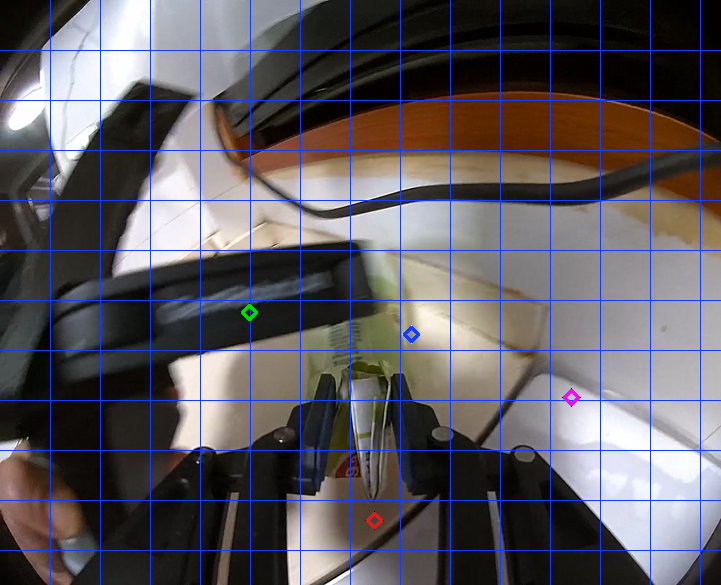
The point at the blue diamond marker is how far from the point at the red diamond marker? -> About 13.0 cm, straight-line.
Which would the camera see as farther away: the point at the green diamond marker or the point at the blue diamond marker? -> The farther one is the point at the blue diamond marker.
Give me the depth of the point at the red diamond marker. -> 11.2 cm or so.
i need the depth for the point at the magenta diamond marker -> Roughly 12.3 cm from the viewpoint.
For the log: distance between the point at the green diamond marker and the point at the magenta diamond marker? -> It's about 17.1 cm.
